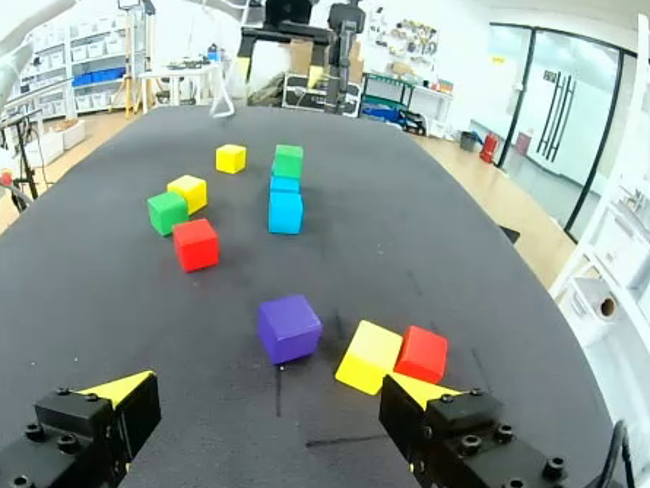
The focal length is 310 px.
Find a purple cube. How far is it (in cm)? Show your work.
Position in the image: (291, 325)
Opposite edges: (280, 298), (299, 358)
Size in pixels = sqrt((299 - 280)^2 + (358 - 298)^2) = 63 px
Actual size: about 4.0 cm
Depth = focal length * actual size / size in pixels = 310 * 4.0 / 63 = 19.7 cm
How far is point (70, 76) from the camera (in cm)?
304.4
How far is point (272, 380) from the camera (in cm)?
18.3
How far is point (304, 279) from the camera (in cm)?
25.6
